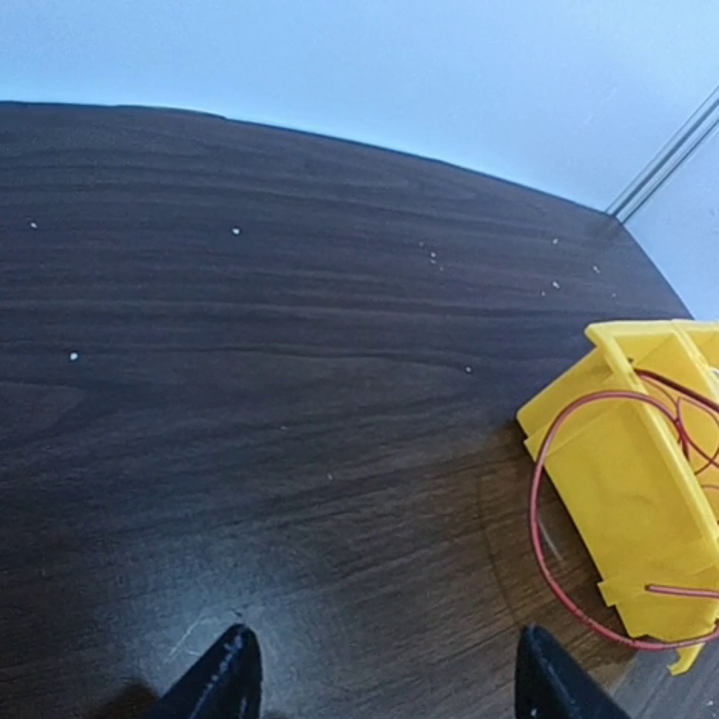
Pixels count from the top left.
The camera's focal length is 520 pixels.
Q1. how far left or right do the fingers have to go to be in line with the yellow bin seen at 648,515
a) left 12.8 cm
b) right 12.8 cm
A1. b) right 12.8 cm

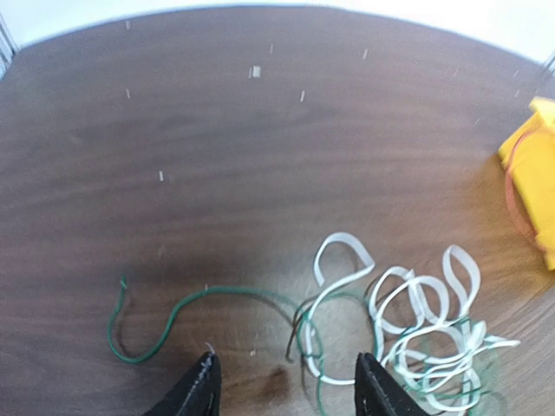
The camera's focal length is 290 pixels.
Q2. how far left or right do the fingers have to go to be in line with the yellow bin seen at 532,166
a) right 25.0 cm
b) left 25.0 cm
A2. a) right 25.0 cm

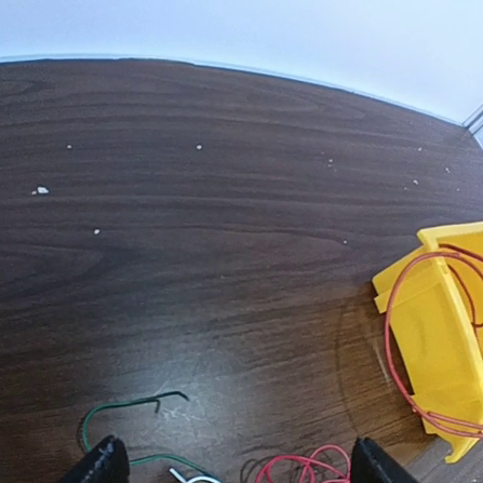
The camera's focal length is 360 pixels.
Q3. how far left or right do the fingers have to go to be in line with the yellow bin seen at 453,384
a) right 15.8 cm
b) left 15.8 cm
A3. a) right 15.8 cm

